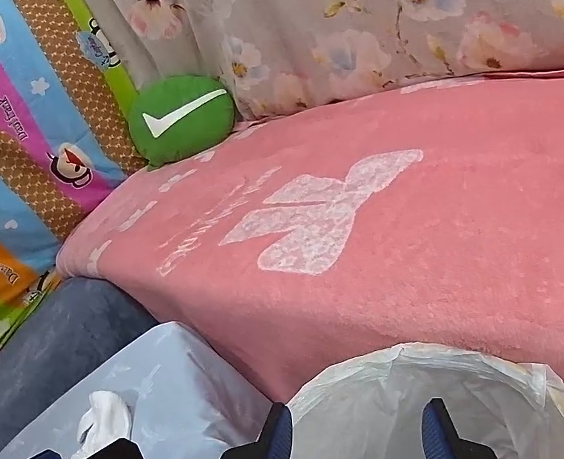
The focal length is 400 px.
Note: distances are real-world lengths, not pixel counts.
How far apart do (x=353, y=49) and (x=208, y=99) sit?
1.687 ft

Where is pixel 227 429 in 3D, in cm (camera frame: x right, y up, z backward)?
(-5.9, -18.9, -35.1)

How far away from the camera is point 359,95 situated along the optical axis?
38.83 inches

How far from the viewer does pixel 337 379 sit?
296mm

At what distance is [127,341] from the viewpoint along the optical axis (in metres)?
0.82

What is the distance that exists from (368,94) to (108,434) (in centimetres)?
92.3

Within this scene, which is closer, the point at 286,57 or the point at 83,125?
the point at 286,57

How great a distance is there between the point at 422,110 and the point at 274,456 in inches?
27.31

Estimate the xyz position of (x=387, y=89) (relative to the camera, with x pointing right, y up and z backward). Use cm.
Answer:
(24.5, 35.9, -93.6)

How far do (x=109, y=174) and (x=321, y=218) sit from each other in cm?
95.3

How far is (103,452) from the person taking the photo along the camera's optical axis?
0.13 meters

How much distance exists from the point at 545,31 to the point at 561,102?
214 mm

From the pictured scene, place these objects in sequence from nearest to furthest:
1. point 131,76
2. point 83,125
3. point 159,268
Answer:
point 159,268
point 83,125
point 131,76

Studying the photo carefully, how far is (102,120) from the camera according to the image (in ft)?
3.85

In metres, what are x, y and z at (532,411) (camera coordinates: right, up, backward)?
(0.175, -0.122, -0.218)

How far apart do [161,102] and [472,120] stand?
0.98 metres

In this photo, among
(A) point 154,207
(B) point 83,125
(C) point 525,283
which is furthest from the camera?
(B) point 83,125

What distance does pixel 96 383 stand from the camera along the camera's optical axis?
1.642ft

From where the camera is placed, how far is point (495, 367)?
9.49 inches

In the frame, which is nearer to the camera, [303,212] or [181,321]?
[303,212]

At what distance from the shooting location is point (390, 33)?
0.81 meters

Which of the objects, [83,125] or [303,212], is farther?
[83,125]

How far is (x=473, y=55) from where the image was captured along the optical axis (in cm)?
72.8
